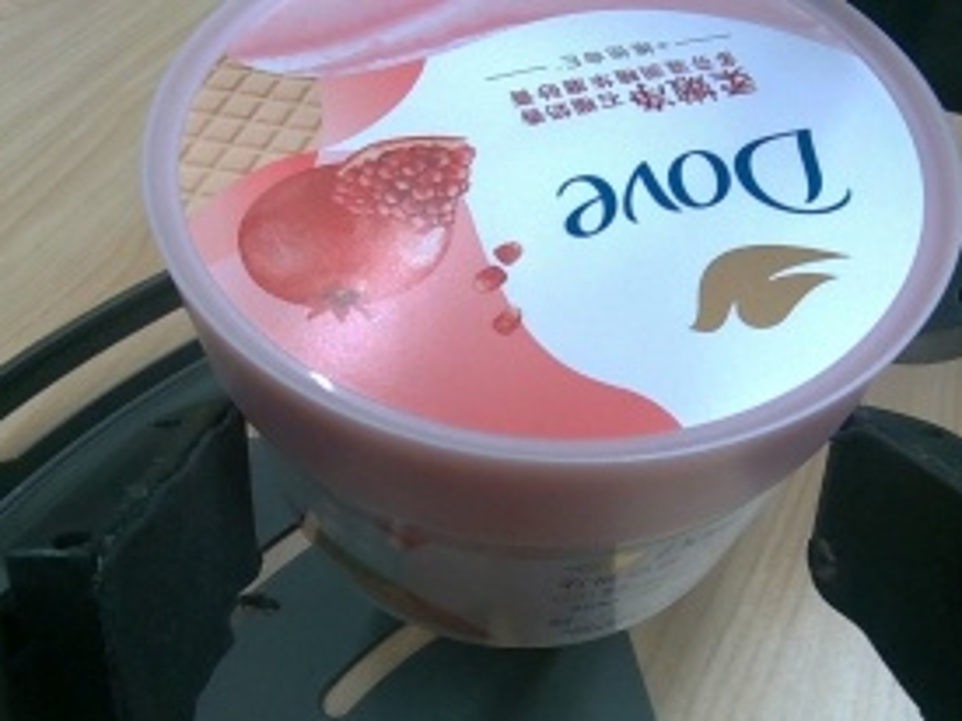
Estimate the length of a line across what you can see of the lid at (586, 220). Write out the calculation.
Actual size ≈ 7.9 cm
Edges: (155, 220), (960, 220)
Size in the image = 960 − 155 = 805 px
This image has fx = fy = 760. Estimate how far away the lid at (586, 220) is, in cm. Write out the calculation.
Distance from the camera = focal length × actual size ÷ size in the image = 760 × 7.9 ÷ 805 = 7.5 cm
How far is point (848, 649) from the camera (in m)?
0.18
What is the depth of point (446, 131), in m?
0.08
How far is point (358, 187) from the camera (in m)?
0.07
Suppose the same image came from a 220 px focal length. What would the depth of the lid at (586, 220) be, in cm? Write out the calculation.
Distance from the camera = focal length × actual size ÷ size in the image = 220 × 7.9 ÷ 805 = 2.2 cm
